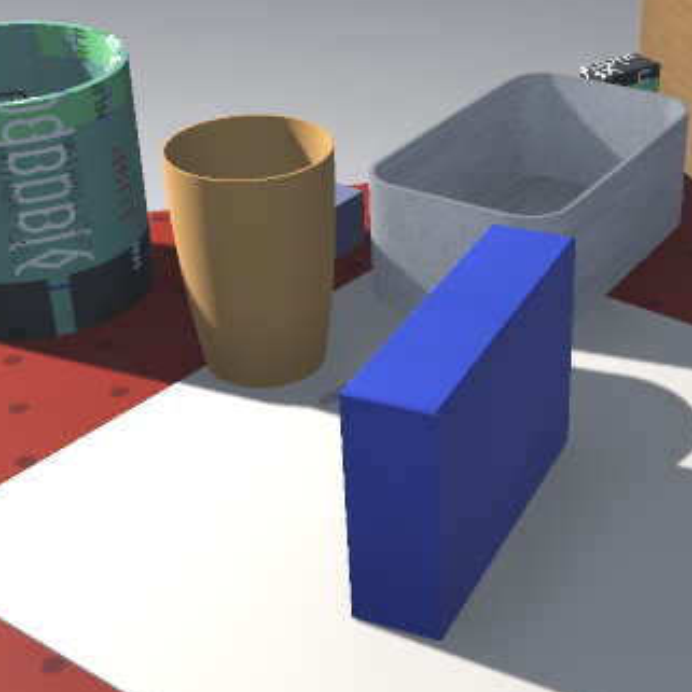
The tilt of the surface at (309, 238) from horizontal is 87 deg.
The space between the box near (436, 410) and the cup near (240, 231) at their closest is 69mm.
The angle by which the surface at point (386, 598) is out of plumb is 0 deg.
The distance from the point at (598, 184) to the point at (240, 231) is 150mm.
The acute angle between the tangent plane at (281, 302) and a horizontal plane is 84 deg.
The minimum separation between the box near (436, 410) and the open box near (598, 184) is 62mm.
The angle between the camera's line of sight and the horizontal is 30 deg.
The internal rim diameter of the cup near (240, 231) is 59mm.
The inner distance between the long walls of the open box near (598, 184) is 85mm.
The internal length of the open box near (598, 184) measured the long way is 143mm.
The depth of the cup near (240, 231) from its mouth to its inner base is 85mm.
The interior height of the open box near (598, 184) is 52mm.
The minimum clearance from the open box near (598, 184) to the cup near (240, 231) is 32mm.
